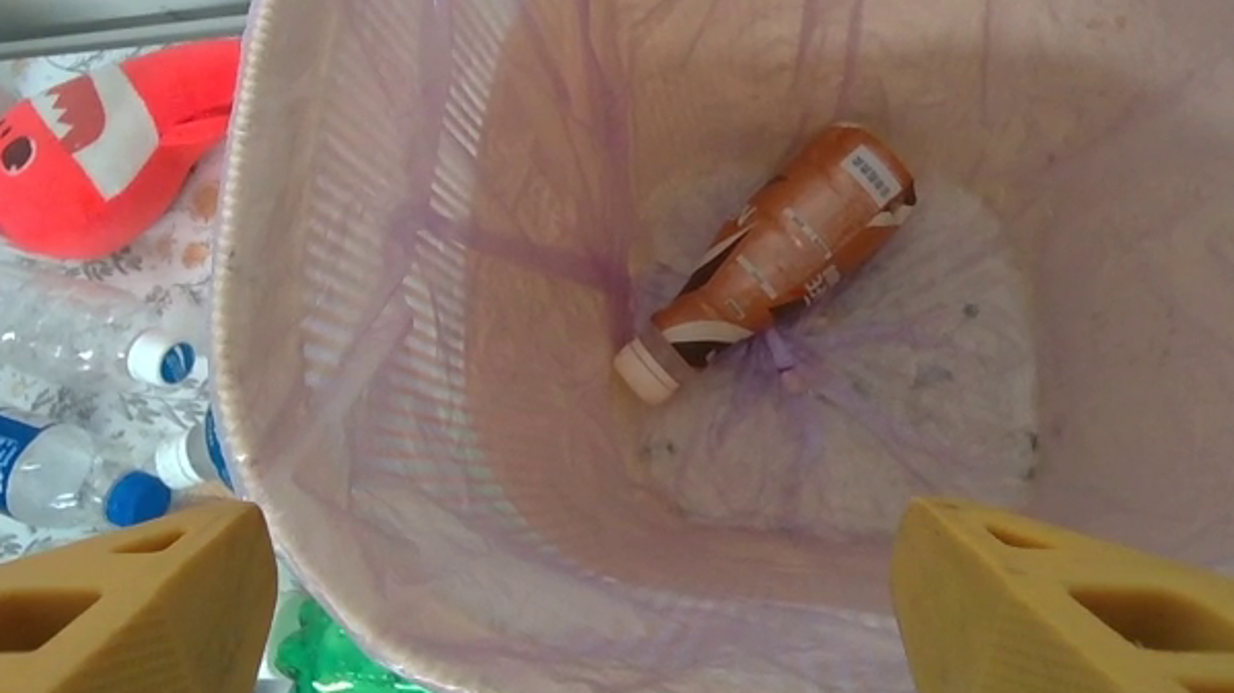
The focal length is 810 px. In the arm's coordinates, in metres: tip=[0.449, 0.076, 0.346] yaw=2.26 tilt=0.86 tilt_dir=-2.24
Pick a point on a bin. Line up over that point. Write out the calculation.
Bin: at (434, 62)
Where the gripper would land: (744, 554)
Gap right in the image ≈ -0.060 m
Gap up in the image ≈ 0.127 m
Image right, in the arm's axes = (cos(yaw), sin(yaw)) = (cos(2.26), sin(2.26)) = (-0.636, 0.772)
Image up, in the arm's axes = (-sin(yaw), cos(yaw)) = (-0.772, -0.636)
Move = gap right × image right + gap up × image up = -0.060 × (-0.636, 0.772) + 0.127 × (-0.772, -0.636) = (-0.060, -0.127) m
Goal = tip + move = (0.449, 0.076) + (-0.060, -0.127) = (0.389, -0.051) m
Distance to move = √((-0.060)² + (-0.127)²) = 0.140 m
Lined up to begin with (within 0.02 m)? 0.140 ≥ 0.02, so no
